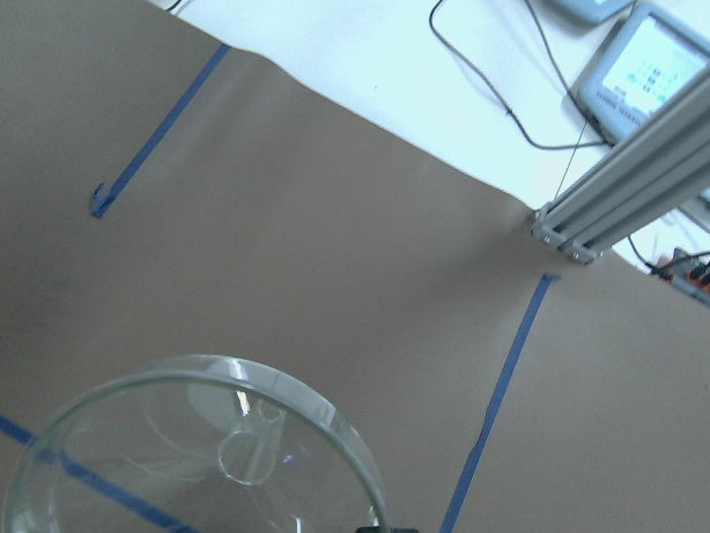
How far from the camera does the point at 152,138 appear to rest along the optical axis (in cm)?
50.3

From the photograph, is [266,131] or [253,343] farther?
[266,131]

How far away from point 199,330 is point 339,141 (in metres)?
0.236

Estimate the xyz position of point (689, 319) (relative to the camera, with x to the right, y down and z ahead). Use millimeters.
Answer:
(347, 55, 558)

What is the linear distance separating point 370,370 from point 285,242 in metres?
0.139

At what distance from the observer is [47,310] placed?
16.70 inches

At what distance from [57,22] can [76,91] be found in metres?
0.086

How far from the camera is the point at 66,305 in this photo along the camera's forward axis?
1.406 feet

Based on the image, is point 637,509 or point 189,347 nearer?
point 189,347

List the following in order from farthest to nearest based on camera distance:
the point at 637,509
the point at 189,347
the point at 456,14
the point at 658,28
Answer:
1. the point at 658,28
2. the point at 456,14
3. the point at 637,509
4. the point at 189,347

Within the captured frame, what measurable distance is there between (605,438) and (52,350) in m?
0.477

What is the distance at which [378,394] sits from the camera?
0.459 m

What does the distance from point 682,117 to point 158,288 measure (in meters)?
0.413

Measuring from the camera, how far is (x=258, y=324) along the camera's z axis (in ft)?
1.504

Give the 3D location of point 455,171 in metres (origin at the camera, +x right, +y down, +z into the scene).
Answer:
(0.104, -0.099, 0.562)

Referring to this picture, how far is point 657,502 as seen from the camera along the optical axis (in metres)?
0.479

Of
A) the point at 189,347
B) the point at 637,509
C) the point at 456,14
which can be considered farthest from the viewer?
the point at 456,14

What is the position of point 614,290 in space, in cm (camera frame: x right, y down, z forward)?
(26.4, 2.5, 54.9)

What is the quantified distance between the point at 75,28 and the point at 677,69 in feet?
2.507

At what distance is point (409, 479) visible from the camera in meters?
0.438

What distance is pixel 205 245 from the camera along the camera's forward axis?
1.557 ft

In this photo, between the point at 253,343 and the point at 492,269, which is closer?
the point at 253,343

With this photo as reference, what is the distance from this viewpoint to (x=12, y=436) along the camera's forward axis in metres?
0.385
